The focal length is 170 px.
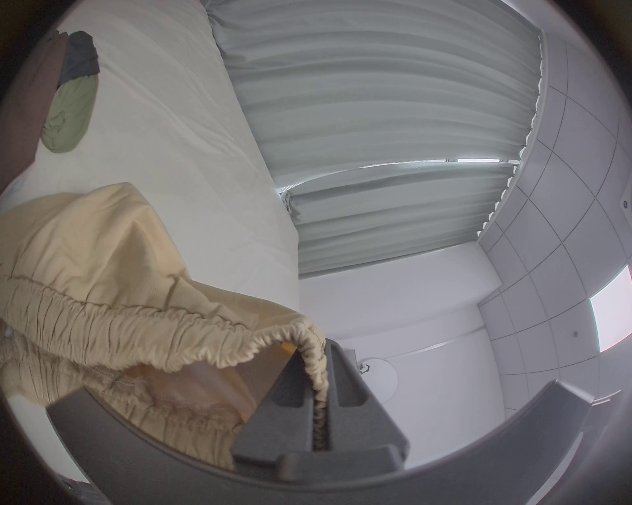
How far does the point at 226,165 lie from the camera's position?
586 millimetres

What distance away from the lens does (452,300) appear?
5.761 ft

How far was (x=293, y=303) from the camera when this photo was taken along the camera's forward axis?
1129mm

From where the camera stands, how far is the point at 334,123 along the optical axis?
3.005ft

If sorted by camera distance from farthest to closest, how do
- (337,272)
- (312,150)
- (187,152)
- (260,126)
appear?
(337,272), (312,150), (260,126), (187,152)

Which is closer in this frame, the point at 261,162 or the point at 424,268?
the point at 261,162

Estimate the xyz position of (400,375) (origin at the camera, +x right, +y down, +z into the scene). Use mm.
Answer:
(1204, 1755, 1958)

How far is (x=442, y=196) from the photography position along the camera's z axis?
1368 millimetres

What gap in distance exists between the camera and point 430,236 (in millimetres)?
1851

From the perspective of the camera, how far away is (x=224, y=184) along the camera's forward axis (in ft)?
1.851

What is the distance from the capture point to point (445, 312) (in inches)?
76.97

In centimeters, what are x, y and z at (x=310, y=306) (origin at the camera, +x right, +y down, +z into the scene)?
(-6.4, 68.3, 213.2)

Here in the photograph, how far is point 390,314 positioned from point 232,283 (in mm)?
1919

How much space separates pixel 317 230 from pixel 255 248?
1.031 m

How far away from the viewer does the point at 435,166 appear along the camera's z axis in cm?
115.0

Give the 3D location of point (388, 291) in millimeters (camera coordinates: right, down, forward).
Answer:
(915, 481, 2025)

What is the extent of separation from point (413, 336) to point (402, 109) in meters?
2.715

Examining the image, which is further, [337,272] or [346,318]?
[337,272]

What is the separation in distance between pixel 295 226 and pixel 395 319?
156.5cm

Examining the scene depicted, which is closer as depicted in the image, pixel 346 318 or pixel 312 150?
pixel 312 150

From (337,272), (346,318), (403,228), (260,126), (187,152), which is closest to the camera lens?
(187,152)

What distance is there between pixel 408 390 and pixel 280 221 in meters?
2.753

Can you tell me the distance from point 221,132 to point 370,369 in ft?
9.412
